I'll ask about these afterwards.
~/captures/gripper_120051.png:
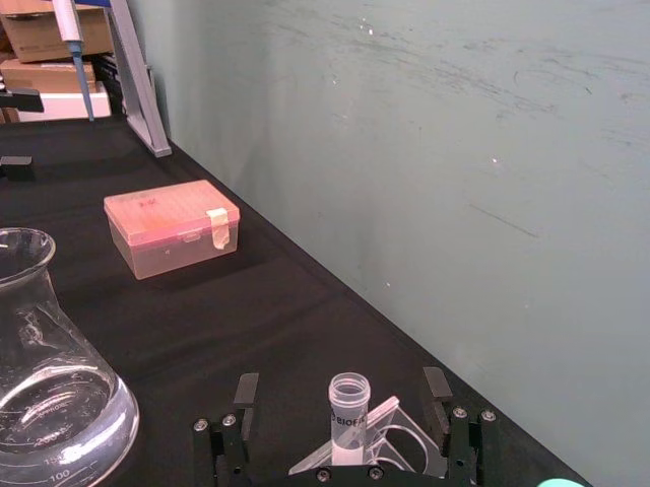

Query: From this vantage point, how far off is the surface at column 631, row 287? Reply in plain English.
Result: Around 52.4 cm.
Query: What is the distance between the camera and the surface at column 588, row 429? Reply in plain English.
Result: I'd say 62.8 cm.
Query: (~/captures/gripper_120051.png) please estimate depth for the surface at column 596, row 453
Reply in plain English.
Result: 62.8 cm, roughly.
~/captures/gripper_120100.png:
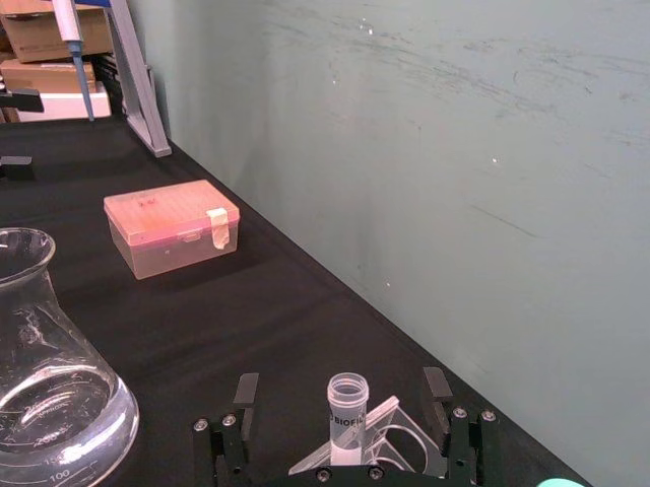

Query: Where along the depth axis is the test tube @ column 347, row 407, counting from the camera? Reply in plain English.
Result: About 17.2 cm from the camera.
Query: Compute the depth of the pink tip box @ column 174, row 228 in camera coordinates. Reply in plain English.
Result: Depth: 38.4 cm.
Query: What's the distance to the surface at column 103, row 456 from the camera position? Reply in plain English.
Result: Around 23.2 cm.
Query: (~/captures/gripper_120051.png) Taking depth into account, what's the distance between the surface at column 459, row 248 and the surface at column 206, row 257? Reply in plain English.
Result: About 46.8 cm, straight-line.
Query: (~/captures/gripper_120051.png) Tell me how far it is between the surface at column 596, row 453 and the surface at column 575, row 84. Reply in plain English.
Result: About 56.0 cm.
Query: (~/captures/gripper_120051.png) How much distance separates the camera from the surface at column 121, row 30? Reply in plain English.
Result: I'd say 54.1 cm.
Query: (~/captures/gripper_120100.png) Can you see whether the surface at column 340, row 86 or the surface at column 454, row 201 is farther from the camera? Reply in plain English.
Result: The surface at column 340, row 86.
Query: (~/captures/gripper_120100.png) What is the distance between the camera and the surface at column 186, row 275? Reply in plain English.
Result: The surface at column 186, row 275 sits about 40.6 cm away.
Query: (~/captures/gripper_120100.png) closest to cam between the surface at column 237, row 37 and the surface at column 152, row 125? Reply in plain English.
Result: That's the surface at column 152, row 125.
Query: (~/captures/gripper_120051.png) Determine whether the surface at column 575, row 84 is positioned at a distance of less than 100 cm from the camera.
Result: Yes.
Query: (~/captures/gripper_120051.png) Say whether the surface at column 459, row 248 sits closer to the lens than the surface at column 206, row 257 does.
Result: No.
